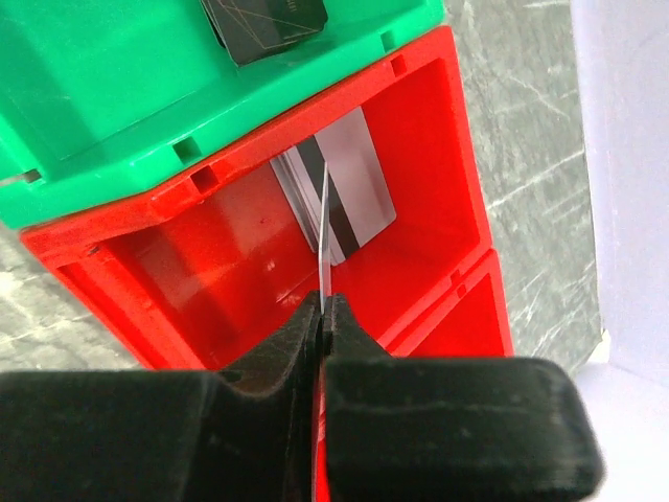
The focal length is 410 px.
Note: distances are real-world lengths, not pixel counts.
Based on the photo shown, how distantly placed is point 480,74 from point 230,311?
24.8 cm

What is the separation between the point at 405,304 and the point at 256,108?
0.12 m

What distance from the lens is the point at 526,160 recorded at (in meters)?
0.37

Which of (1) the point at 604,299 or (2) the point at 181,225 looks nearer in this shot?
(2) the point at 181,225

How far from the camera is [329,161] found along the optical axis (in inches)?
9.07

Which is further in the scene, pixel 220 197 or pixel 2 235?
pixel 220 197

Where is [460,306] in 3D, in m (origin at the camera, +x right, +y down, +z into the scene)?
(0.078, 0.039, 0.271)

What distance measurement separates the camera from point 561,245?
0.46 meters

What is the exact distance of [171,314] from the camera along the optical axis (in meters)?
0.18

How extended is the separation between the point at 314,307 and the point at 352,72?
0.09 m

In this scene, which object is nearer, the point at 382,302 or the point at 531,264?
the point at 382,302

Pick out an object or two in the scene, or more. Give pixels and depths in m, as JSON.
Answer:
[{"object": "red plastic bin", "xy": [418, 136], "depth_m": 0.213}]

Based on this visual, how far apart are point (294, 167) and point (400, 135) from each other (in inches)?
2.36

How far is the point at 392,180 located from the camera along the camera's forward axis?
9.90 inches

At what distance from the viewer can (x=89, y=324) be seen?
19.1 centimetres

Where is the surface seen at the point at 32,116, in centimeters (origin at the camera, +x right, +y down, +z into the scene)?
(-12.0, -5.1, 15.7)

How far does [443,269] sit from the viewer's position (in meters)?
0.22

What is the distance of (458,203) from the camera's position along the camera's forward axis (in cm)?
22.1
